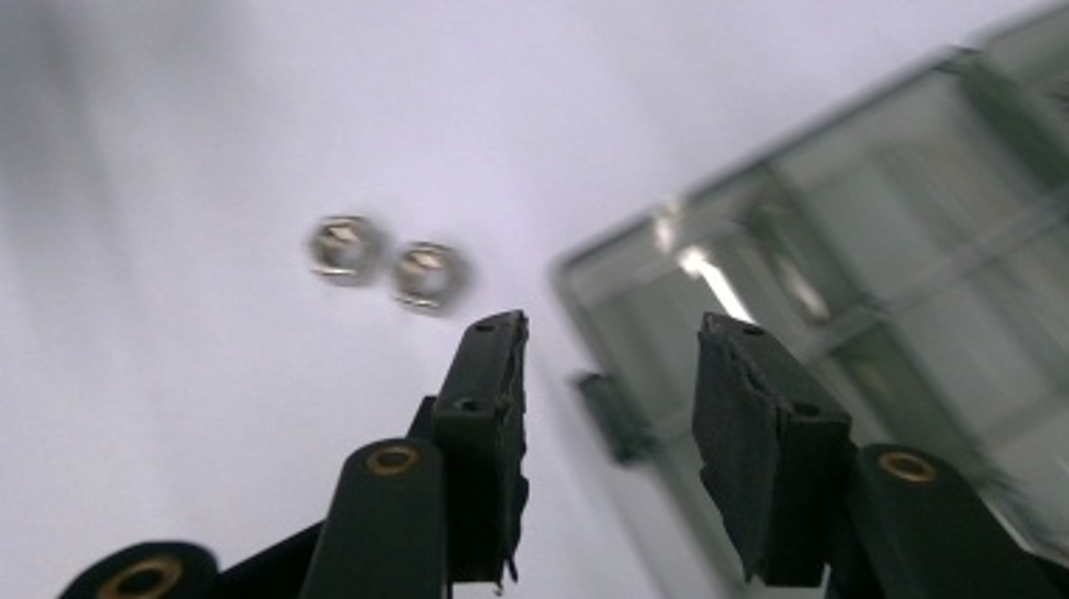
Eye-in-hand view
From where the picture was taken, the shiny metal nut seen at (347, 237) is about 7.9 in away.
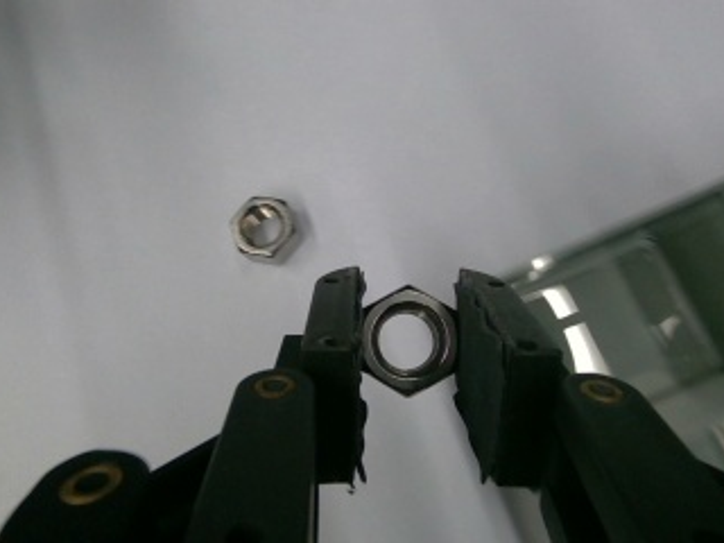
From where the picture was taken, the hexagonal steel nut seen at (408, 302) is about 4.0 in away.
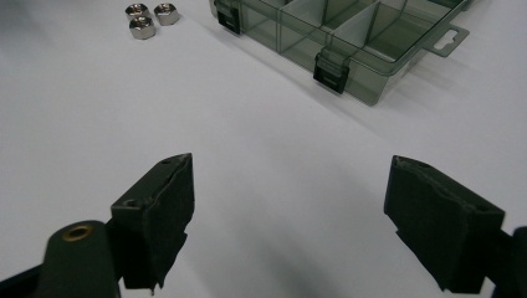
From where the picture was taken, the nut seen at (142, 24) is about 10.5 in away.
